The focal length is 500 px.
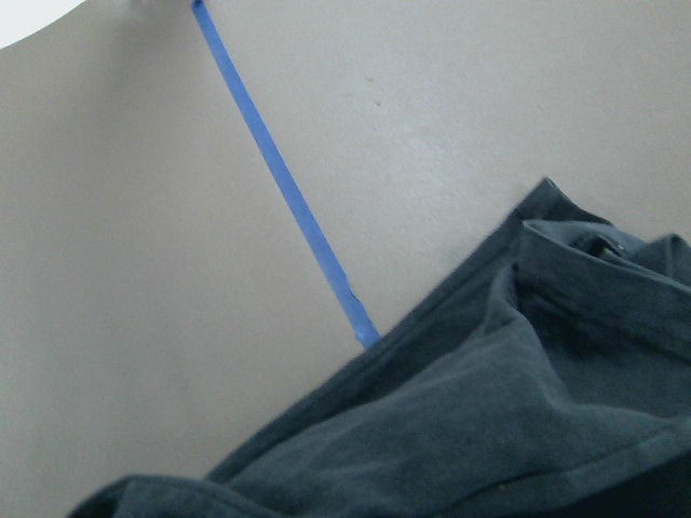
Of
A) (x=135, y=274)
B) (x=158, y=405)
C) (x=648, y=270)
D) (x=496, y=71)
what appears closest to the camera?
(x=648, y=270)

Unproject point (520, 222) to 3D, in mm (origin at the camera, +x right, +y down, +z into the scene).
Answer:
(90, -18, 259)

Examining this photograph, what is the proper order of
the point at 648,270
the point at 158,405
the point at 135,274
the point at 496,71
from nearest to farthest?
the point at 648,270
the point at 158,405
the point at 135,274
the point at 496,71

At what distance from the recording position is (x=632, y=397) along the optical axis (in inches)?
8.56

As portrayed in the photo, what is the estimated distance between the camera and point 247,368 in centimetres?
25.3

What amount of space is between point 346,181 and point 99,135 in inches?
7.00

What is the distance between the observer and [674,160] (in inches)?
10.43

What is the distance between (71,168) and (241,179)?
0.396ft

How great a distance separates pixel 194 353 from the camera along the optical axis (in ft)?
0.857

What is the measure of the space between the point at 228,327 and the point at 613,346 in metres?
0.188

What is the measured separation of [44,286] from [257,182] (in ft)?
0.456

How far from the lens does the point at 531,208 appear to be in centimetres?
26.4

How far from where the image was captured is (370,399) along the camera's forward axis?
235 millimetres

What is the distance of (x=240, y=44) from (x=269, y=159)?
0.346ft

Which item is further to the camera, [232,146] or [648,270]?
[232,146]

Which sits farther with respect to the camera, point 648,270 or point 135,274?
point 135,274

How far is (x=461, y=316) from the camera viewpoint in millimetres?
244

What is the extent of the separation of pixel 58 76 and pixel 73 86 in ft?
0.067

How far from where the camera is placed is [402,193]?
28.3cm

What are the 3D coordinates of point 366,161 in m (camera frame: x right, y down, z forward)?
(0.012, -0.057, 0.296)

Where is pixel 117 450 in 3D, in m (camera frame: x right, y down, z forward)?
(-0.113, 0.095, 0.246)

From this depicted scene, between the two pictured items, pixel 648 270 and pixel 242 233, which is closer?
pixel 648 270

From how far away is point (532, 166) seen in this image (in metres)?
0.277
